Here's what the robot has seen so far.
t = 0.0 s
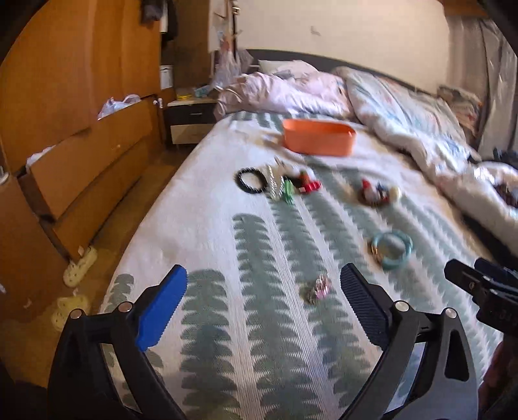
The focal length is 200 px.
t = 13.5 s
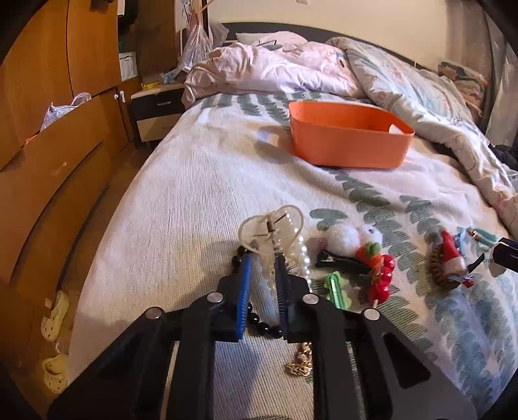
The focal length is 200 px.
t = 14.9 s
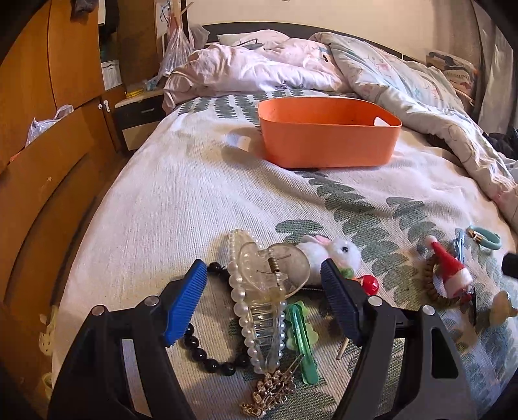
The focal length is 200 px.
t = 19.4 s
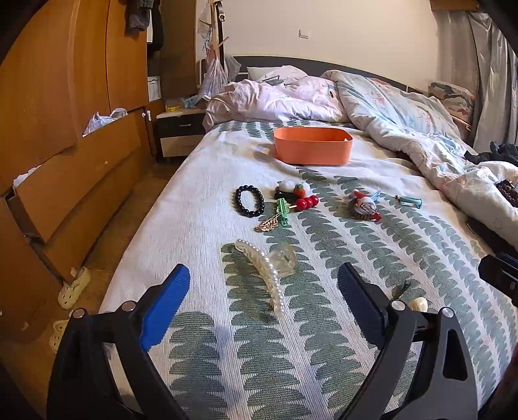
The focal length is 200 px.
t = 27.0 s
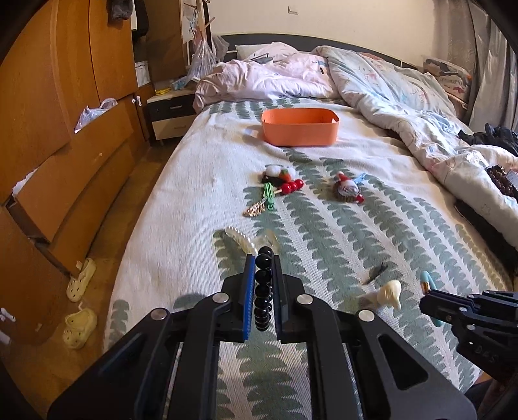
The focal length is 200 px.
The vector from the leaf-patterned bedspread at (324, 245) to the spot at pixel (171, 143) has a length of 1616 millimeters.
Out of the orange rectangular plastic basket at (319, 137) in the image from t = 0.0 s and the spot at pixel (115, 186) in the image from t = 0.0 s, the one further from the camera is the spot at pixel (115, 186) in the image from t = 0.0 s.
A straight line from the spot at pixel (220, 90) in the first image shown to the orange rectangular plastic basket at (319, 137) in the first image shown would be 994 millimeters long.
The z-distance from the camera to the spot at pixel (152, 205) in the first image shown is 1012 millimeters.
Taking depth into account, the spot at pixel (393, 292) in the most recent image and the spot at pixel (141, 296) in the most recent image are 320 millimeters apart.
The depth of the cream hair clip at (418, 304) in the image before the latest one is 144 millimeters.
